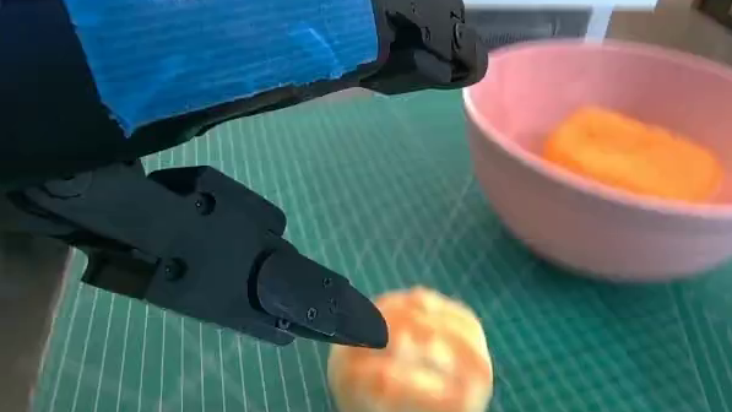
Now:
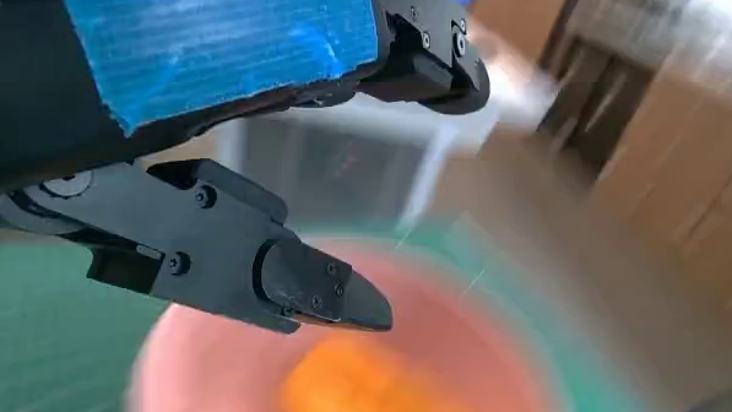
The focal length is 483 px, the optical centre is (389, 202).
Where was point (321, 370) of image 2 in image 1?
[576, 127]
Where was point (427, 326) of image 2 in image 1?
[666, 84]
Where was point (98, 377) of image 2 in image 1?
[390, 167]
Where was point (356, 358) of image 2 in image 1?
[603, 117]
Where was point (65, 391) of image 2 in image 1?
[372, 175]
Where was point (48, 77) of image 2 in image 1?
on the gripper
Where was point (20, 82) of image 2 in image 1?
on the gripper
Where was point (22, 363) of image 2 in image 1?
[337, 161]
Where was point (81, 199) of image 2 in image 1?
on the gripper
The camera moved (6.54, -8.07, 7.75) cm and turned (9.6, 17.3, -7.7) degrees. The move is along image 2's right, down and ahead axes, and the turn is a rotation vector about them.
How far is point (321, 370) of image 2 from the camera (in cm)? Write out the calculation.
Same point in image 1: (576, 127)
Lens distortion: small
Without the rotation = (576, 127) rotated by (-9.6, -17.3, 7.7) degrees = (423, 225)
Shift in y = 225 − 370 = -145 px
Pixels from centre = 225 − 202 = 23 px
Depth = (focal length × move down − pixels from centre × move ahead) ÷ shift = (483 × (-8.07) − 23 × 7.75) ÷ (-145) = (-3897.81 − 178.25) ÷ (-145) = -4076.06 ÷ (-145) = 28.1 cm
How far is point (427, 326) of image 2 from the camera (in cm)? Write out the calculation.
Same point in image 1: (666, 84)
Lens distortion: small
Without the rotation = (666, 84) rotated by (-9.6, -17.3, 7.7) degrees = (499, 200)
Shift in y = 200 − 326 = -126 px
Pixels from centre = 200 − 202 = -2 px
Depth = (focal length × move down − pixels from centre × move ahead) ÷ shift = (483 × (-8.07) − (-2) × 7.75) ÷ (-126) = (-3897.81 − (-15.5)) ÷ (-126) = -3882.31 ÷ (-126) = 30.8 cm
